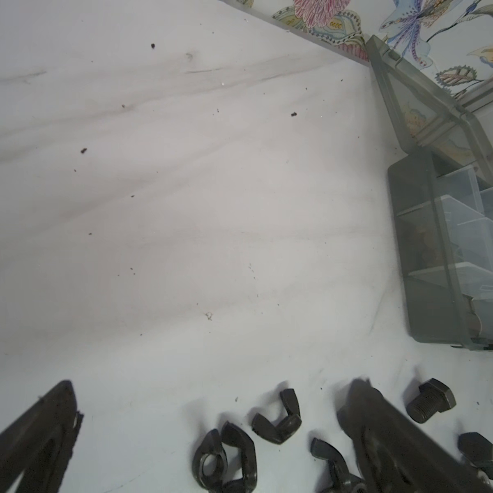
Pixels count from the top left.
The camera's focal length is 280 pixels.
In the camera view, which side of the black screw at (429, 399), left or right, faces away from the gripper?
right
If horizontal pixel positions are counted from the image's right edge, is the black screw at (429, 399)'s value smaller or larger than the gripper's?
smaller
